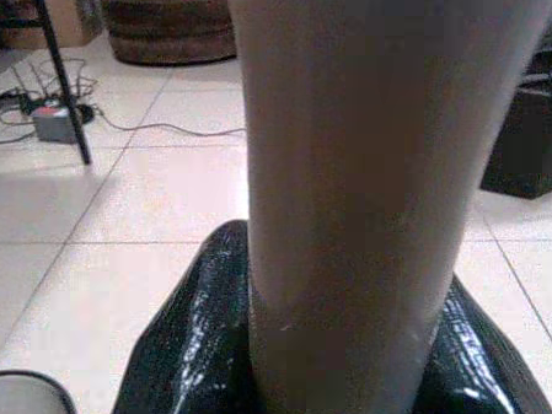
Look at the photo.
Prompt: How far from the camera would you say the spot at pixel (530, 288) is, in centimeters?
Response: 103.1cm.

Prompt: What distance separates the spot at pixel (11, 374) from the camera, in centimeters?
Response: 60.7cm.

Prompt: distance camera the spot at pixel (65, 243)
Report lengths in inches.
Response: 47.4in.

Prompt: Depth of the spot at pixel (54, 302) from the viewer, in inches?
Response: 41.0in.

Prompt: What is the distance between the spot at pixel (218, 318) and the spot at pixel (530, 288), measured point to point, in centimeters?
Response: 111.2cm.

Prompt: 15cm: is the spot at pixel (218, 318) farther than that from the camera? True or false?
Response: False.

